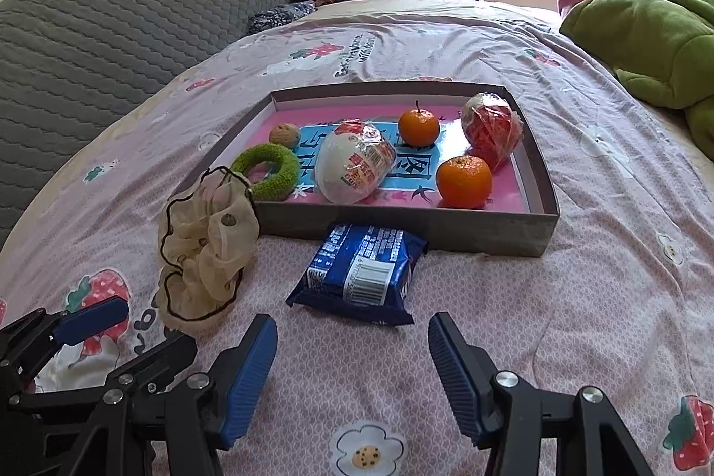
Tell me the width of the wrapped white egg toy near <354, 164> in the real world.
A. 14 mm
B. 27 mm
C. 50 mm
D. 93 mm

C. 50 mm

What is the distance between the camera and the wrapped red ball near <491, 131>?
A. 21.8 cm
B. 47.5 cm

A. 21.8 cm

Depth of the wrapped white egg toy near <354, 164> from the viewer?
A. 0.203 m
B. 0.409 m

A. 0.203 m

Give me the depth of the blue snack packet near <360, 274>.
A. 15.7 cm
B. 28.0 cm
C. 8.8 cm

A. 15.7 cm

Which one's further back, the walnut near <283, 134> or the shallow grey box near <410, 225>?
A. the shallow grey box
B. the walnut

B. the walnut

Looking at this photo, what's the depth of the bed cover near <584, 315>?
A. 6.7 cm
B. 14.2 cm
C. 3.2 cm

B. 14.2 cm

